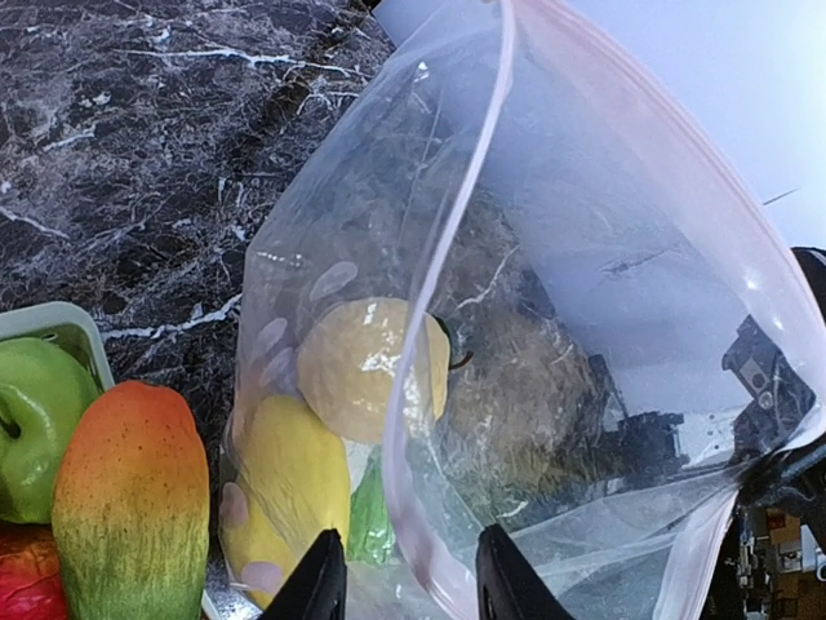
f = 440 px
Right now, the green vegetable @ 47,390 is 14.2 centimetres from the gripper tips.
